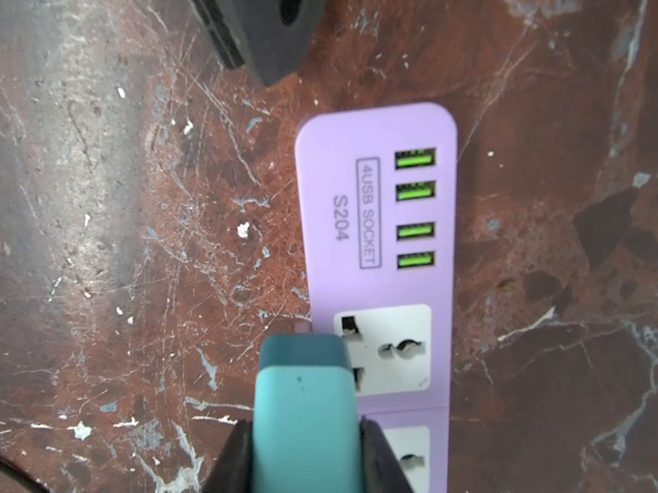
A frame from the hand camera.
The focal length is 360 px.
Estimate the distance between the camera and pixel (163, 155). Reply in plain English.
Its depth is about 13 centimeters.
Quick one: depth of pixel (574, 350)? Reply in plain English.
Approximately 18 centimeters.
So how far away from us is pixel (651, 103) in this picture? Reply in plain English.
Maybe 14 centimeters.
how far apart pixel (574, 350) and pixel (44, 33)
Reply in plain English.
Around 25 centimeters, point to point.
Which object lies further away from the lens, pixel (44, 33) or pixel (101, 267)? Reply in plain English.
My answer is pixel (101, 267).
Report the point-to-point distance between pixel (412, 384) and pixel (651, 103). Reply in plain English.
Around 13 centimeters.
In this picture, how far from the camera is pixel (412, 384)? Reply in plain English.
Its depth is about 13 centimeters.
How far does pixel (56, 277) lie from the point of view of this shot? Reply in plain English.
It's roughly 14 centimeters from the lens.
